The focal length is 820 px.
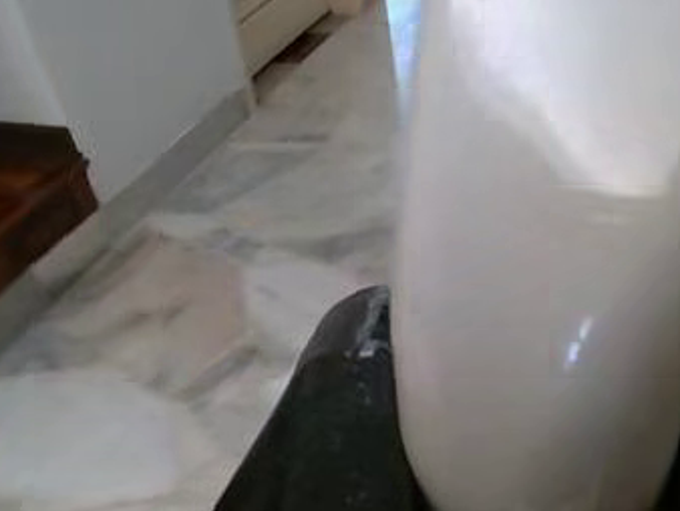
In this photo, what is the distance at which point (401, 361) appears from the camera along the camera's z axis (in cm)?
5.9

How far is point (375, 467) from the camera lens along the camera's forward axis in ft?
0.188

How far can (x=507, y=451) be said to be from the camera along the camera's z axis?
0.178 feet

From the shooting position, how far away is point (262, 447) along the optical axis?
0.063 m

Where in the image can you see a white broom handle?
(584, 208)
